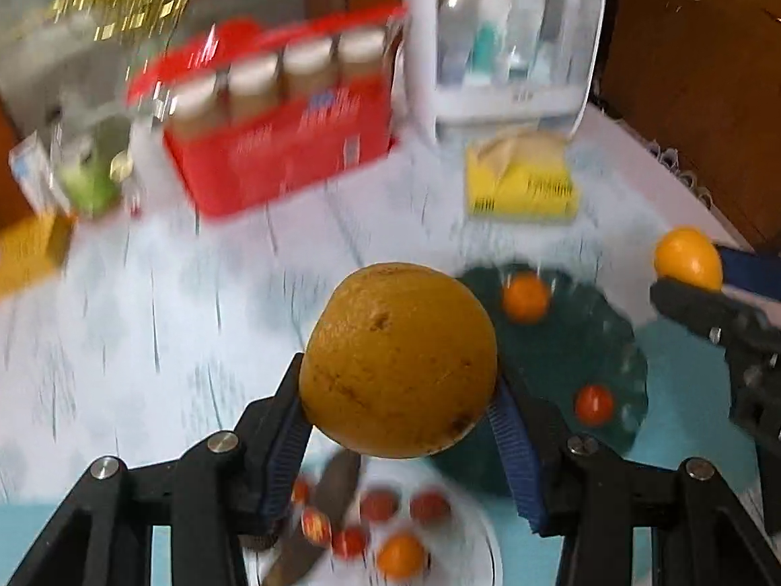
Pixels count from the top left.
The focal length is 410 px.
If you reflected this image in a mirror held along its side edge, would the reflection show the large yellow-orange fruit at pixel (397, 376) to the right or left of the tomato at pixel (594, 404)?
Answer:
Right.
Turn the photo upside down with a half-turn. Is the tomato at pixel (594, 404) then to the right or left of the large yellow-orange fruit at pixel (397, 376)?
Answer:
Left.
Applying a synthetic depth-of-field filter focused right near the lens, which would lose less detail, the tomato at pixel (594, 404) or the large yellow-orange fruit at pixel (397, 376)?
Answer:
The large yellow-orange fruit.
